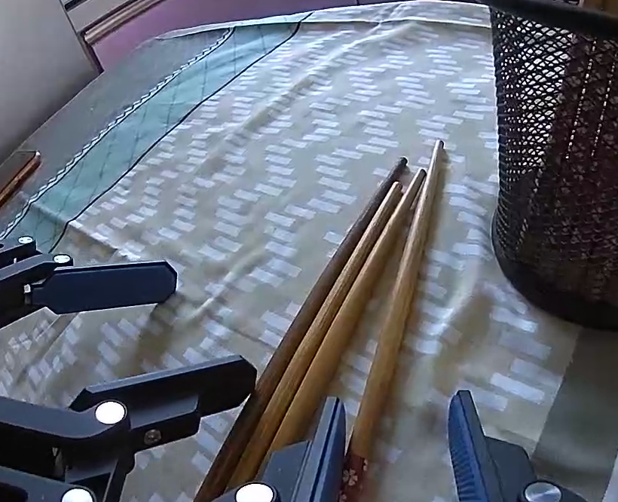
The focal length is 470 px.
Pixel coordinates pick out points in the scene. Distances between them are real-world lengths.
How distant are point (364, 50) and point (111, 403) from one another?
0.901 feet

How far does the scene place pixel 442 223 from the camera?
170 mm

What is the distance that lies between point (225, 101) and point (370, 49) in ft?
0.341

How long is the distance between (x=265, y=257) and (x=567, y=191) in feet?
0.392

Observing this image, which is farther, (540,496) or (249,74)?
(249,74)

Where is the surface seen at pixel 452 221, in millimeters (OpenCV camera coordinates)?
(54, -11, 169)

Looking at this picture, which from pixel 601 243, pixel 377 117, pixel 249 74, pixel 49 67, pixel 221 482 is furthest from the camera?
pixel 49 67

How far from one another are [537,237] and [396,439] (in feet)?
0.232

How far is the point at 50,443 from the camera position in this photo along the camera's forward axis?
0.288ft

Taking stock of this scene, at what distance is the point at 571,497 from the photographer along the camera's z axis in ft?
0.213

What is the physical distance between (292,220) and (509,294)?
0.315ft

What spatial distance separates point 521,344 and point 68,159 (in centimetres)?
35.7

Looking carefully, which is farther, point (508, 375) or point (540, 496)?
point (508, 375)

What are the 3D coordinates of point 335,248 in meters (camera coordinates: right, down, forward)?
(0.010, -0.001, 0.178)

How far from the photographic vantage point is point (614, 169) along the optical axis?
86 mm

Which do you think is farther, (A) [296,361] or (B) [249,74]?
(B) [249,74]

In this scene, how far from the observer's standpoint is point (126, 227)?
0.237 metres

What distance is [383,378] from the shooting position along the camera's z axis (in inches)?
5.18

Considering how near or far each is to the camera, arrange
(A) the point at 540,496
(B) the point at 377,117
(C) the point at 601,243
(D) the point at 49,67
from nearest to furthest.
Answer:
(A) the point at 540,496
(C) the point at 601,243
(B) the point at 377,117
(D) the point at 49,67

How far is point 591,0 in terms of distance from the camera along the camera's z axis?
0.104 metres

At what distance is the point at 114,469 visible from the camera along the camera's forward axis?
0.090 meters

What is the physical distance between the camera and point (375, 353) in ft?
0.453

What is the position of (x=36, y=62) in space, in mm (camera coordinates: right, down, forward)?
(-380, -259, 514)
